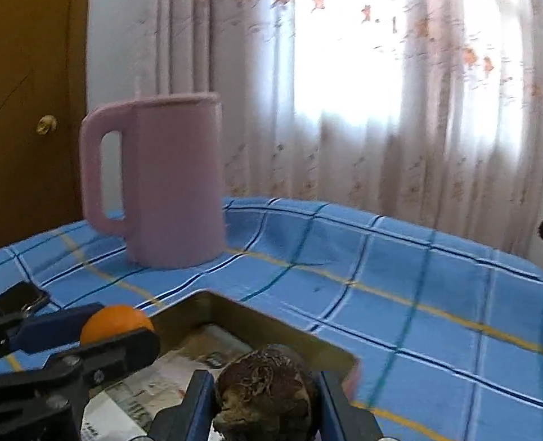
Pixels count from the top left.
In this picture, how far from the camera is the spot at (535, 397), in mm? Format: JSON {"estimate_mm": 203}
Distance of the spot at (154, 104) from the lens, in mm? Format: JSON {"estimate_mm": 362}
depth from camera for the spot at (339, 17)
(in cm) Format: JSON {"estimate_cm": 107.6}
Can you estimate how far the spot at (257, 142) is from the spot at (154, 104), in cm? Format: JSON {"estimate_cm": 74.0}
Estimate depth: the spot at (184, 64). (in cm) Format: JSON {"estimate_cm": 89.1}
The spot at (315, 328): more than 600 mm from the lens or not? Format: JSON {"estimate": false}
